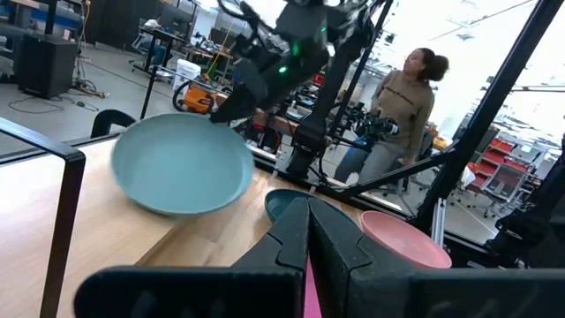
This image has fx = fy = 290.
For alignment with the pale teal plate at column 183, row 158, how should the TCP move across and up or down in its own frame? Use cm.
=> left: 17 centimetres / down: 9 centimetres
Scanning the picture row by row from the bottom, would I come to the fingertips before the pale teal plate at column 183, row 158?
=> yes
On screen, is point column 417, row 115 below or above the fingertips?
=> above
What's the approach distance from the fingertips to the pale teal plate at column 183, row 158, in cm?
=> around 32 centimetres
